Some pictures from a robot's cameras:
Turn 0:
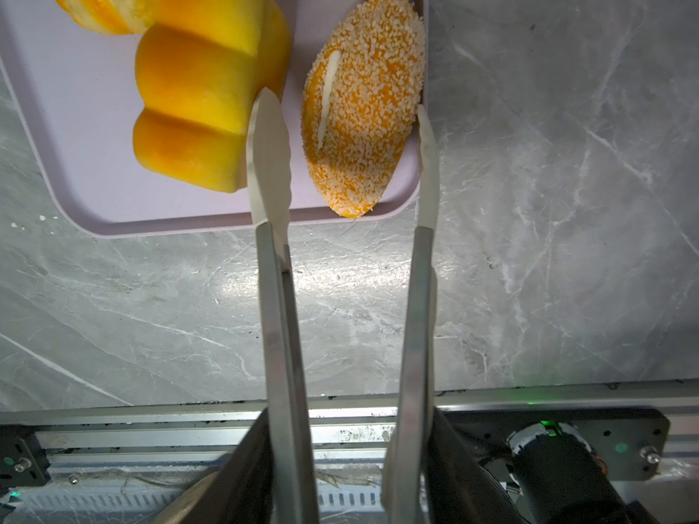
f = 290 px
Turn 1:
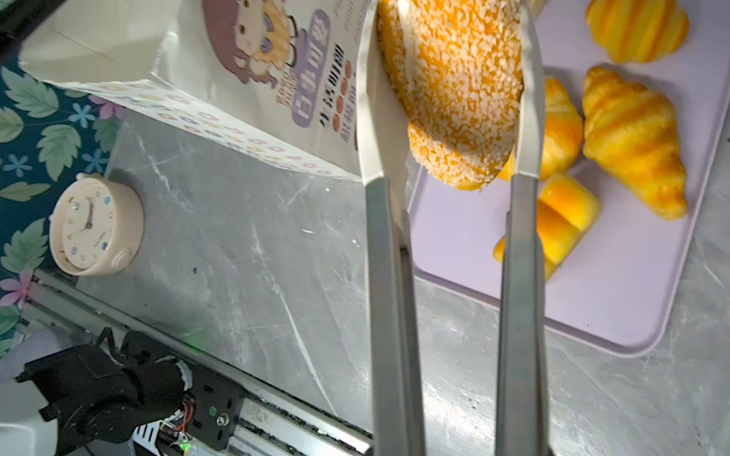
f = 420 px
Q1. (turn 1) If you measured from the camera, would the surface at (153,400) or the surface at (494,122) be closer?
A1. The closer one is the surface at (494,122).

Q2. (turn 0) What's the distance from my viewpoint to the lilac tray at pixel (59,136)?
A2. The depth is 208 millimeters.

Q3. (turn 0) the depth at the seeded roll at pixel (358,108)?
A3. The seeded roll at pixel (358,108) sits about 144 millimeters away.

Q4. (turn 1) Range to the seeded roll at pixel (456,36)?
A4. Approximately 136 millimeters.

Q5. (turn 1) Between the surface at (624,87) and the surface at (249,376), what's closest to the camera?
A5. I'd say the surface at (624,87).

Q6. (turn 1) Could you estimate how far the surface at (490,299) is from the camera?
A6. Roughly 409 millimeters.

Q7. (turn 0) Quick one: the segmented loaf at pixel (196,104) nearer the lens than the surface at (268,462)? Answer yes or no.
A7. No

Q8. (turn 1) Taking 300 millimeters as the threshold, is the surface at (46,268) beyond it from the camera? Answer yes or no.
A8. Yes

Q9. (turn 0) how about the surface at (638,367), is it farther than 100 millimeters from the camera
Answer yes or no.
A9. Yes

